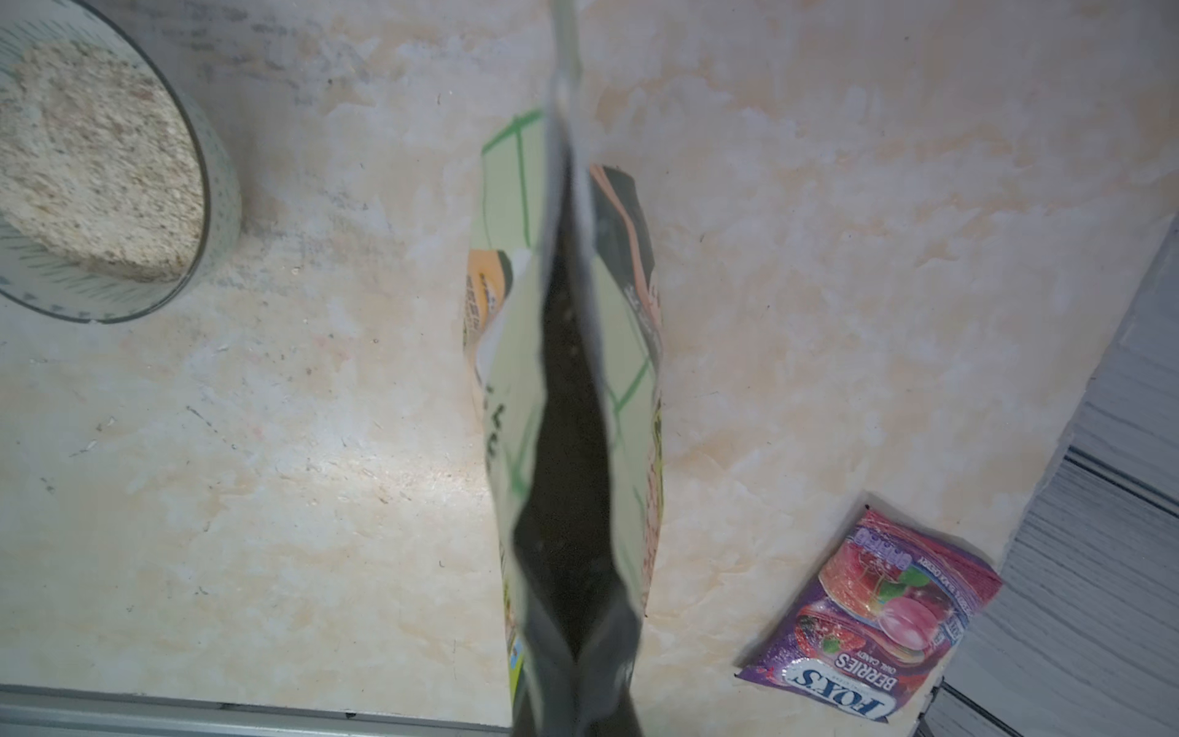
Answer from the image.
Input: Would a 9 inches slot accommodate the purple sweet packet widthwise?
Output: Yes.
